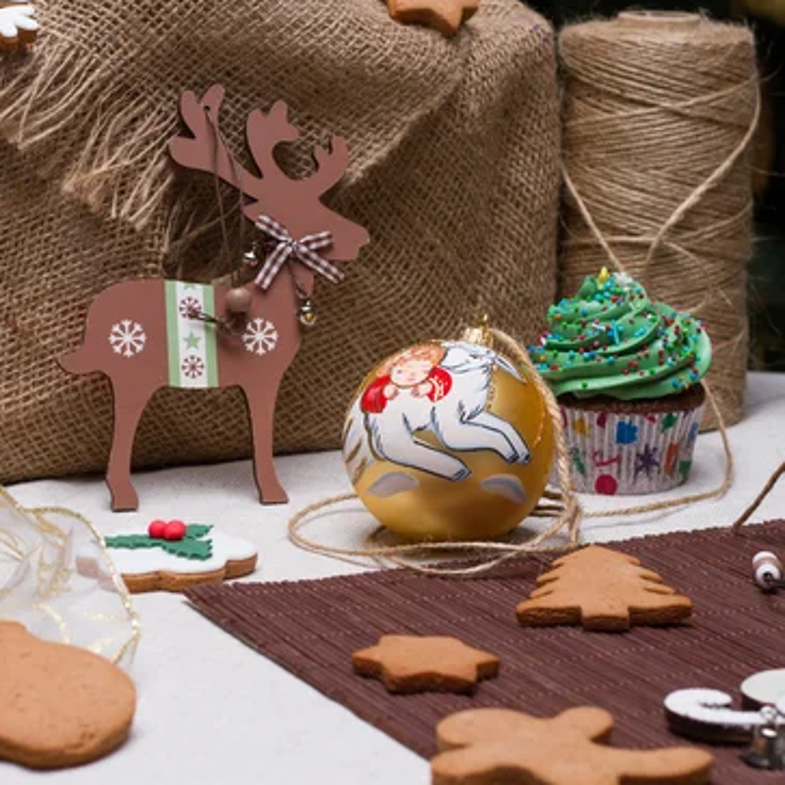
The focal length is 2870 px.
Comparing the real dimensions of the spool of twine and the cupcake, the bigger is the spool of twine.
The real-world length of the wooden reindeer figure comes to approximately 16.5 cm.
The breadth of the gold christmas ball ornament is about 7.5 cm.
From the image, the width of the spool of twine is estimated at 7.8 cm.
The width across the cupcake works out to 6.0 cm.
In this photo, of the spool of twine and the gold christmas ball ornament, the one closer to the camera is the gold christmas ball ornament.
